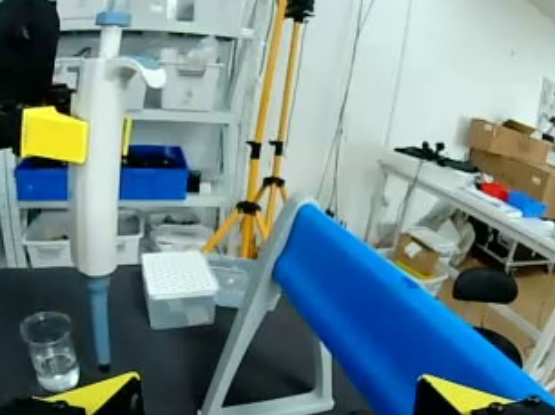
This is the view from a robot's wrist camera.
A grasp on the white tip box requires a jaw opening of about eleven centimetres.
